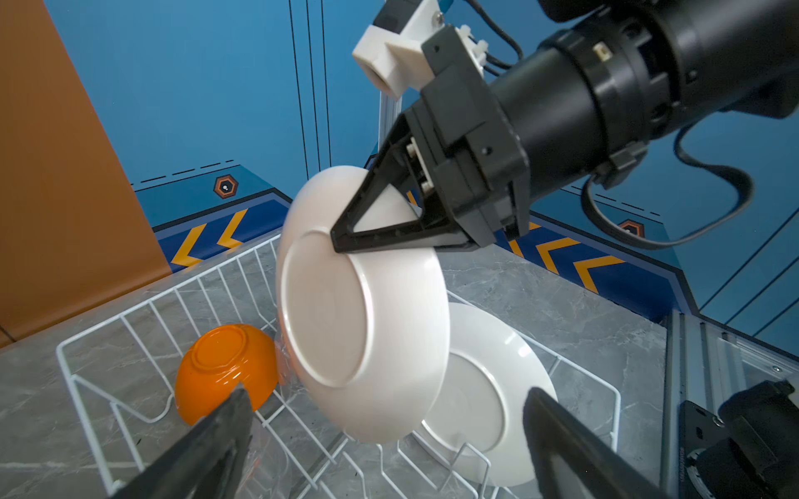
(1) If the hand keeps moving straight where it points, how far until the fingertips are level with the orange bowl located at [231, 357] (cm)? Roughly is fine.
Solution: 17 centimeters
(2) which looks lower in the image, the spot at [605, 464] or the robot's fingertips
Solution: the spot at [605, 464]
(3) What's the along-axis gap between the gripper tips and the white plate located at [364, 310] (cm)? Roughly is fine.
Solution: 7 centimeters
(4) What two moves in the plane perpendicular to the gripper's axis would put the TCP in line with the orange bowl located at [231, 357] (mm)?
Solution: 172 millimeters left / 156 millimeters down
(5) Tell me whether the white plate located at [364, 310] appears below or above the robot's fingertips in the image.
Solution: above
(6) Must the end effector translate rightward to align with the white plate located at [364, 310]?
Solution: no
